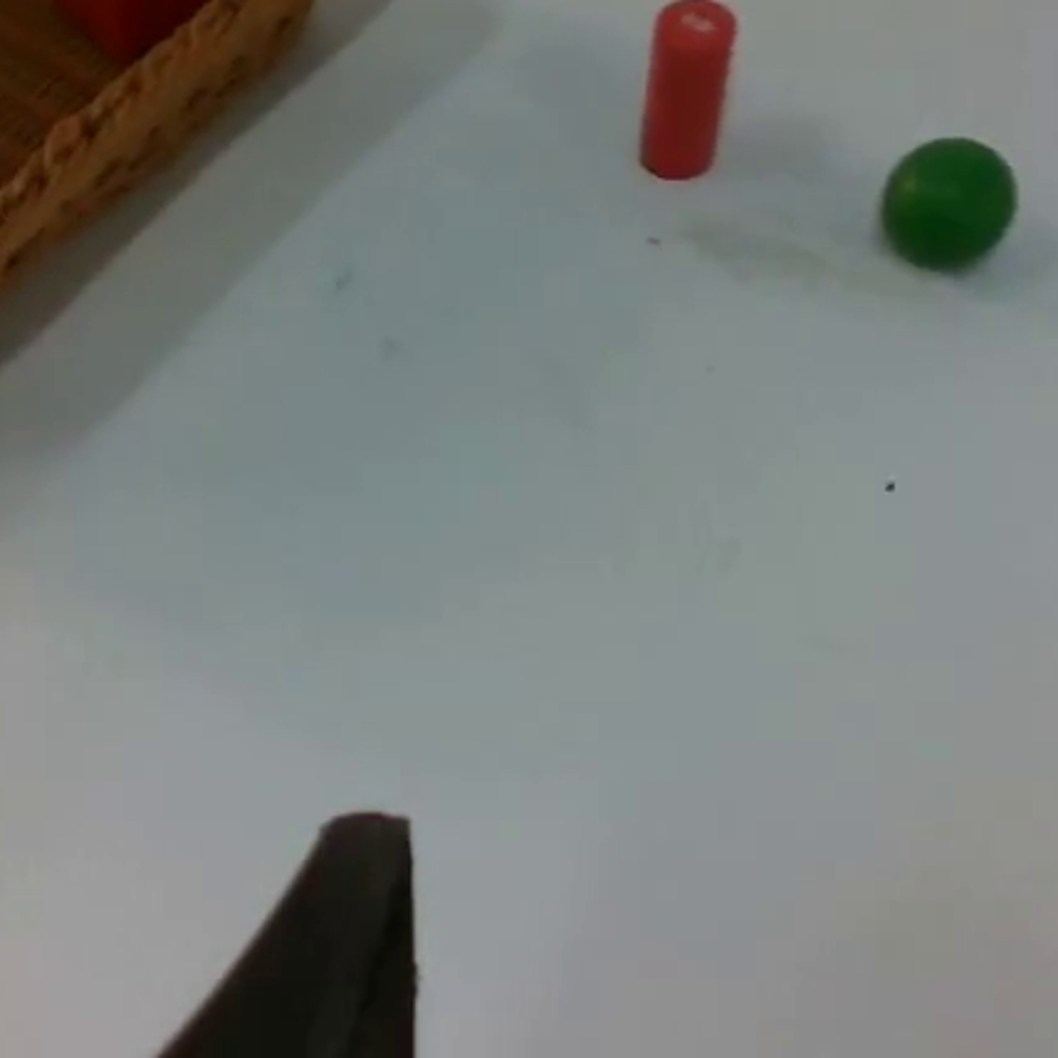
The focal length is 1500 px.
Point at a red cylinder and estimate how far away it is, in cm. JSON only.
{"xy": [695, 30], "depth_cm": 52.2}
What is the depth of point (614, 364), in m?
0.512
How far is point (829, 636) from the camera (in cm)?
44.7
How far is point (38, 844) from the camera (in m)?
0.411
